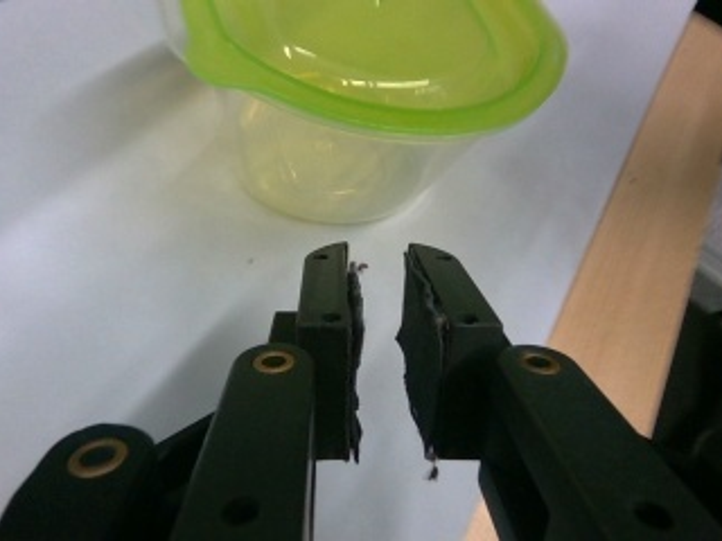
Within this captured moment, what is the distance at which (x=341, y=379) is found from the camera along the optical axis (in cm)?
7.9

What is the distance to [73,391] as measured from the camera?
4.70 inches

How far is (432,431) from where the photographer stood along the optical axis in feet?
0.282

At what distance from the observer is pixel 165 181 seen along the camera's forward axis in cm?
15.7

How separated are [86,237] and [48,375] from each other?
0.042 metres

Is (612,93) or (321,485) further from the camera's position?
(612,93)

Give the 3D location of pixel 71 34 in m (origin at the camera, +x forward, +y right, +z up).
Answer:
(0.175, -0.108, 0.088)

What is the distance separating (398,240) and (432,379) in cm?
9.1

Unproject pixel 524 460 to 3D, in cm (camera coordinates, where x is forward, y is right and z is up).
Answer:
(6.5, 2.1, -2.5)

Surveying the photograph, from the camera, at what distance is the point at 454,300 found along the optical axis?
8.6cm

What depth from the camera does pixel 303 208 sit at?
0.166 metres

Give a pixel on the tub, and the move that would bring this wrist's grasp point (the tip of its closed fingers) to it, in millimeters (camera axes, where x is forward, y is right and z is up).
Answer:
(362, 102), offset (-7, -3, 44)

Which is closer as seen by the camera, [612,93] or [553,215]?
[553,215]

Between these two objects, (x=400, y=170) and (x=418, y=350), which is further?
(x=400, y=170)

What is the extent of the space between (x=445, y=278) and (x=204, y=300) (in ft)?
0.256

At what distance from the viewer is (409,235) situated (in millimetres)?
174

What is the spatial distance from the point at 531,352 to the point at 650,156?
21.5 cm

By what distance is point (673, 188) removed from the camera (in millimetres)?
239
